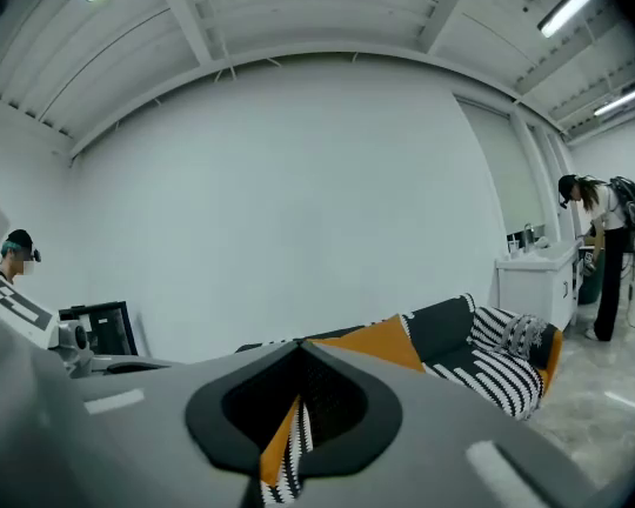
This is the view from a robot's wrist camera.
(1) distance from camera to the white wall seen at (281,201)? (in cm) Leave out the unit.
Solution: 99.5
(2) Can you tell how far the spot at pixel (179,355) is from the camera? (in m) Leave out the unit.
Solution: 0.901
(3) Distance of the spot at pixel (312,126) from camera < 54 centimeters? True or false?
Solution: false
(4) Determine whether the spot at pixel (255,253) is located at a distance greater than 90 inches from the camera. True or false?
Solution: false
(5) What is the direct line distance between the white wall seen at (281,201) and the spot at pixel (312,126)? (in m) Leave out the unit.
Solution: 0.565
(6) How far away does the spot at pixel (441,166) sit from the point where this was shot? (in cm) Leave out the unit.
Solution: 108.2
